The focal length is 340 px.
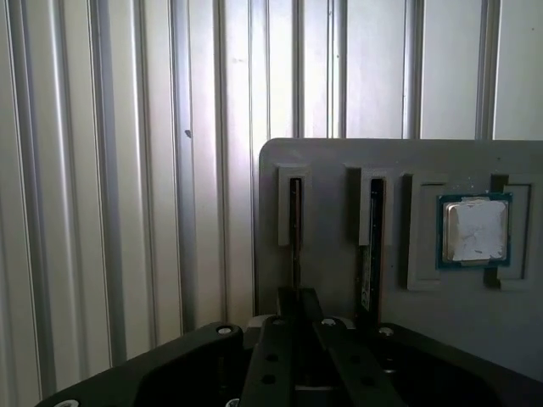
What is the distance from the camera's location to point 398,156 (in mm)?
166

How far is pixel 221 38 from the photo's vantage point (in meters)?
0.168

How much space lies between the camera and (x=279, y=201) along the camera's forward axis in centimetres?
15.3

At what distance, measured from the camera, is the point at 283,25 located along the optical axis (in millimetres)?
168

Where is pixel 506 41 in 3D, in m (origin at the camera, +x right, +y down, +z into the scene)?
(0.120, -0.085, 0.170)

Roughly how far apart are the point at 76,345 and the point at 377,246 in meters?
0.169

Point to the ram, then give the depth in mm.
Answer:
(293, 221), 158 mm

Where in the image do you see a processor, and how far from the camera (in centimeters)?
[475, 231], 16.0 centimeters

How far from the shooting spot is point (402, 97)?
0.564 ft

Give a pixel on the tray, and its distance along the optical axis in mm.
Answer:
[339, 157], 165 mm

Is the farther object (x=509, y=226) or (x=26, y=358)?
(x=26, y=358)

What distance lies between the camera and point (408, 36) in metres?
0.169

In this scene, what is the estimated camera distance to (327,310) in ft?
0.566

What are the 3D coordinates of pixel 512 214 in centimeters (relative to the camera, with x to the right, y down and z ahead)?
(11.6, 0.3, 16.1)

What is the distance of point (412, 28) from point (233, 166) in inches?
4.53

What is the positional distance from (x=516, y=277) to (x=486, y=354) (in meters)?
0.046

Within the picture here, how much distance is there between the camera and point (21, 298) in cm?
18.0

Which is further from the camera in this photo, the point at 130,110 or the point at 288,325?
the point at 130,110

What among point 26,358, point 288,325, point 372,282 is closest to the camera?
point 288,325

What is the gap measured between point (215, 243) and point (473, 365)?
0.126 metres
